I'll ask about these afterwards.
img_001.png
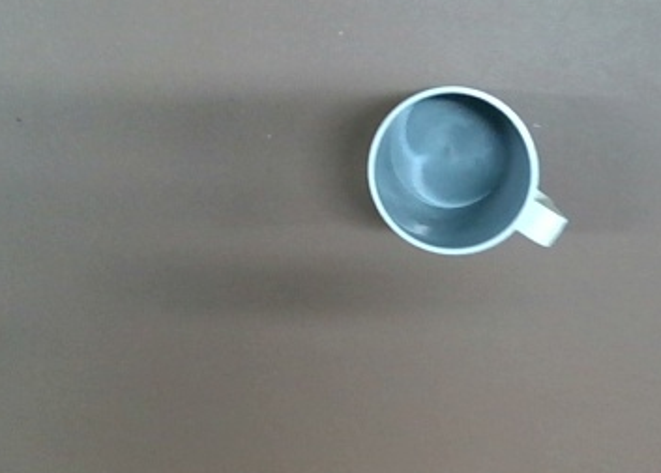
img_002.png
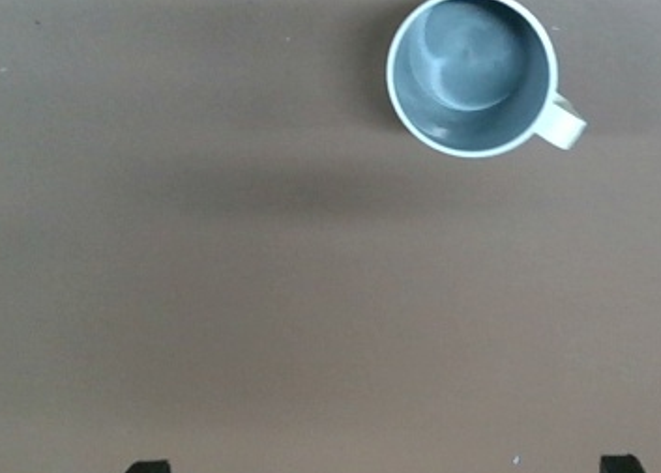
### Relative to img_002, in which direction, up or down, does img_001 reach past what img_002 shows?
up

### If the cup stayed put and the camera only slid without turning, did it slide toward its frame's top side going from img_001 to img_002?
no

